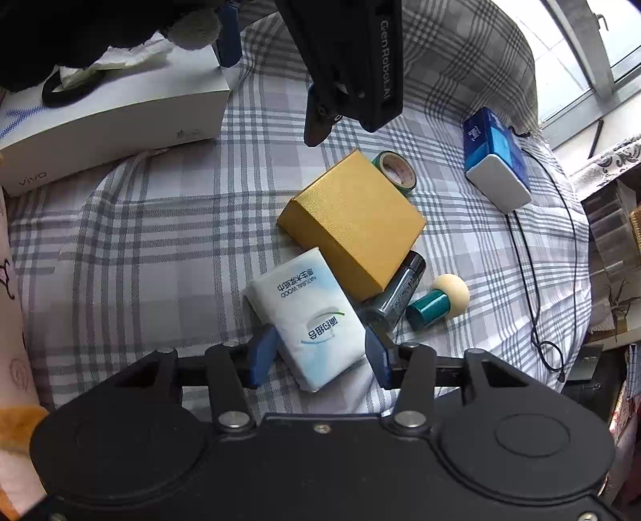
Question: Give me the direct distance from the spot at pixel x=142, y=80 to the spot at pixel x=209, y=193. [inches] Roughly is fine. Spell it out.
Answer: four inches

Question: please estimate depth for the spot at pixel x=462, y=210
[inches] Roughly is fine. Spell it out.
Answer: thirteen inches

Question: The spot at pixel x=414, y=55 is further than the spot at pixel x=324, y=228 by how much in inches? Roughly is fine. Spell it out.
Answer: five inches

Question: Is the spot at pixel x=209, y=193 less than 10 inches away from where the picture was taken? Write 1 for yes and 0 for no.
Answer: 1

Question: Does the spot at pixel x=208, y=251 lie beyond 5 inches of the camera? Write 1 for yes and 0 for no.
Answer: 1

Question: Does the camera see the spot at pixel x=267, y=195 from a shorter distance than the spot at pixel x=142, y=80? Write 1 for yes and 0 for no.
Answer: 0

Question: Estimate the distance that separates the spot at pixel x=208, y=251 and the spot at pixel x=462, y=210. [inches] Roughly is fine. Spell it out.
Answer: eleven inches

